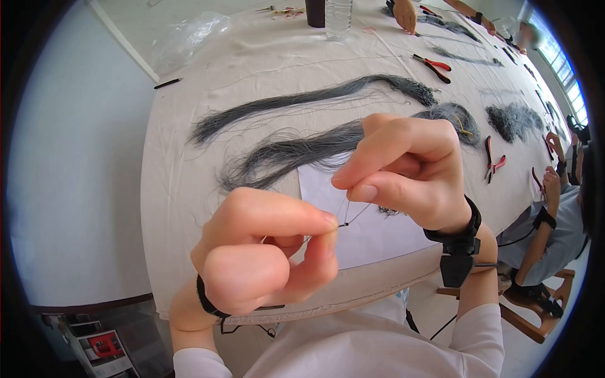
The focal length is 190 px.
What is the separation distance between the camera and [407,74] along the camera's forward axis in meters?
0.347

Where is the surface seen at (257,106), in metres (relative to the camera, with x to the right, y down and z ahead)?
(-0.088, -0.162, 0.346)

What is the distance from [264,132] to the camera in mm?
333

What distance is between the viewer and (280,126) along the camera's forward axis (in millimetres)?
335

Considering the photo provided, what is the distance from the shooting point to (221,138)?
33.7cm

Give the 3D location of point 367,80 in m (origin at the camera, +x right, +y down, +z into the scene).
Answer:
(0.136, -0.229, 0.339)

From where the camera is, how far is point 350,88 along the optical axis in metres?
0.335

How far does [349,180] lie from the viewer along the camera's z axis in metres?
0.090

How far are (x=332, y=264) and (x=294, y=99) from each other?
32.9 centimetres

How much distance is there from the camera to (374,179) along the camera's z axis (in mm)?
88

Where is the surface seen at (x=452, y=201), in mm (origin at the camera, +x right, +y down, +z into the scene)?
(97, 7, 96)

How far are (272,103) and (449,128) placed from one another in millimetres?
327

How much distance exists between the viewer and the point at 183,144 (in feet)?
1.121

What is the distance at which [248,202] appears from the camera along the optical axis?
0.068 meters

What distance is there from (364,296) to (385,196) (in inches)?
9.15
